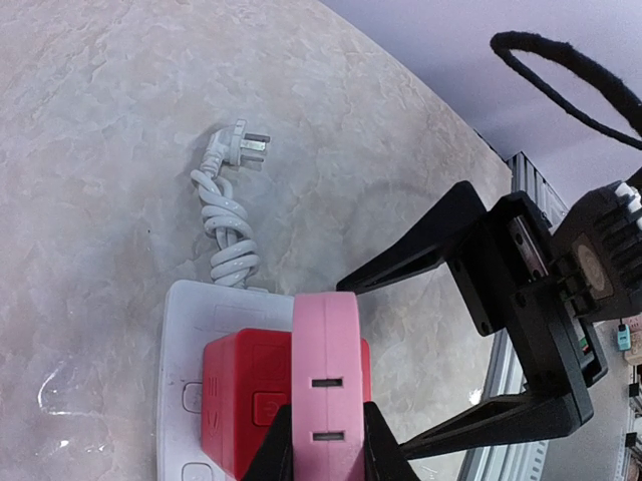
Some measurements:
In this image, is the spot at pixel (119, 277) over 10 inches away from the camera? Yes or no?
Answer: no
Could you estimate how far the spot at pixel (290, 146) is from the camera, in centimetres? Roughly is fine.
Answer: 28 centimetres
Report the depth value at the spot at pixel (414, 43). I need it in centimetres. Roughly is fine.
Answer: 46 centimetres
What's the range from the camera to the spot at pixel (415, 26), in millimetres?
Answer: 443 millimetres
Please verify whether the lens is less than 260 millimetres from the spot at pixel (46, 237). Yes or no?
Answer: yes
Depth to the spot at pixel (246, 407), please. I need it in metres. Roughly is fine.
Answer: 0.11 metres
